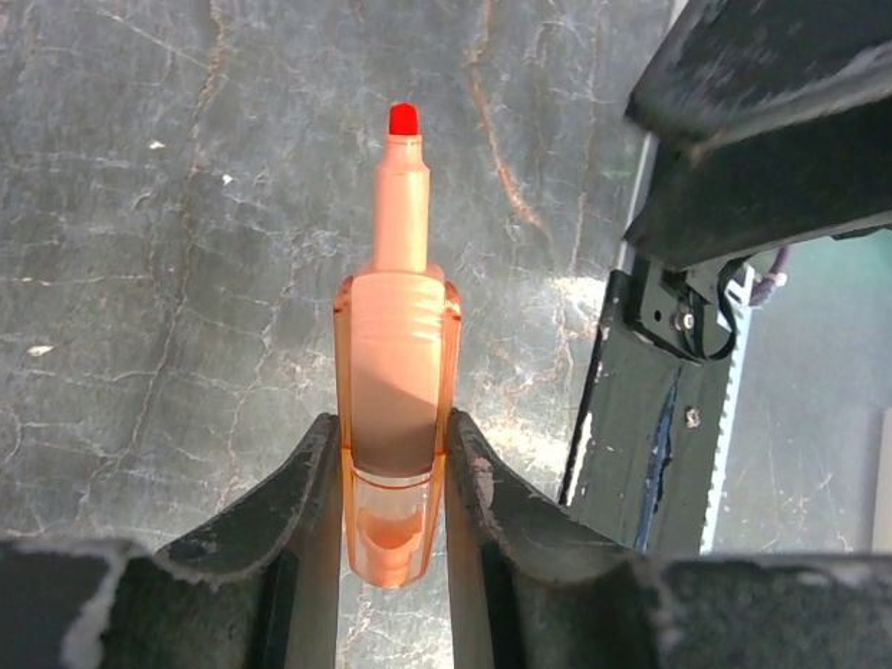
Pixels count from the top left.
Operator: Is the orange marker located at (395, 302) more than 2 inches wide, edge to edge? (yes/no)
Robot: no
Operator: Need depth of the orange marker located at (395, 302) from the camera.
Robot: About 124 millimetres.
